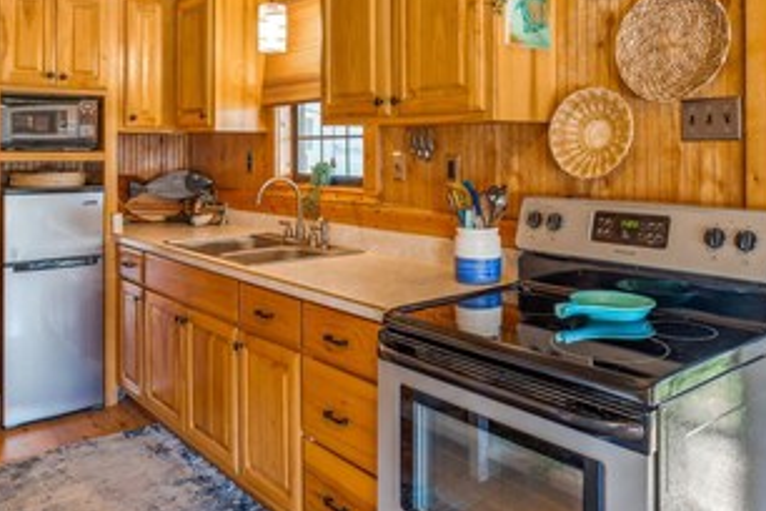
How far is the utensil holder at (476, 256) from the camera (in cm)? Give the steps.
Edges: (478, 227), (478, 285)
Actual size ≈ 19.6 cm
Size in pixels = 285 - 227 = 58 px
Focal length ≈ 720 px
Distance from the camera = focal length * actual size / size in pixels = 720 * 19.6 / 58 = 243.3 cm
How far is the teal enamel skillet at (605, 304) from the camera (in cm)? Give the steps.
Edges: (555, 305), (651, 312)
Actual size ≈ 24.4 cm
Size in pixels = sqrt((651 - 555)^2 + (312 - 305)^2) = 96 px
Distance from the camera = focal length * actual size / size in pixels = 720 * 24.4 / 96 = 183.0 cm
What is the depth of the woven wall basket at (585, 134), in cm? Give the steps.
Edges: (591, 86), (591, 181)
Actual size ≈ 30.3 cm
Size in pixels = 181 - 86 = 95 px
Distance from the camera = focal length * actual size / size in pixels = 720 * 30.3 / 95 = 229.6 cm
